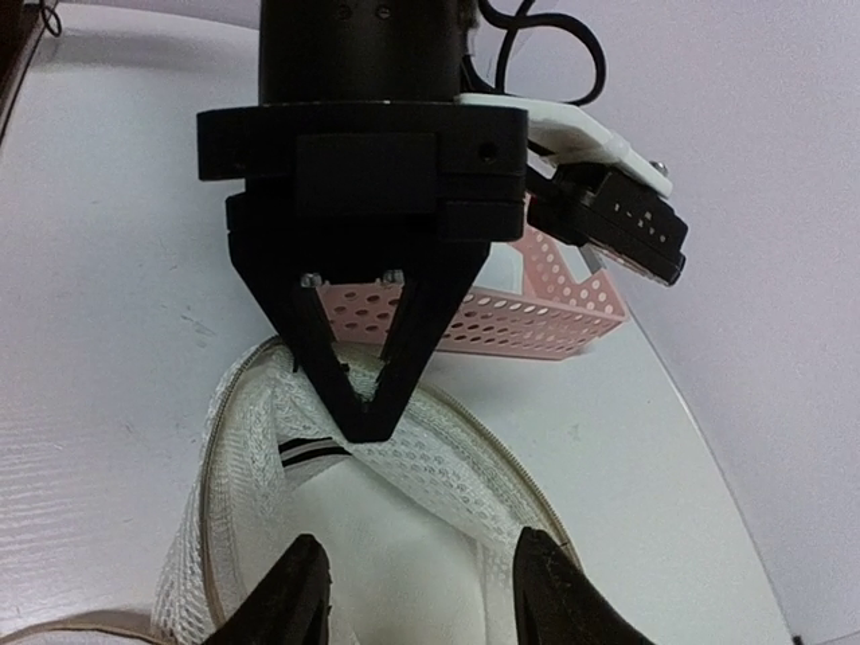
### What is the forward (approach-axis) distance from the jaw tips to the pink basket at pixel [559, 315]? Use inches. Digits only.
9.8

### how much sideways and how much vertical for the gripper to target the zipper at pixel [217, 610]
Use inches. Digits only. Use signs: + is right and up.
[-2.6, -1.9]

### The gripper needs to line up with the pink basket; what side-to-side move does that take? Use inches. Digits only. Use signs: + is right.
4.2

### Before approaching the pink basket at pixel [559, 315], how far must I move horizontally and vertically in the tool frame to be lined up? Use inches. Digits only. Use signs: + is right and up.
[4.2, -2.3]

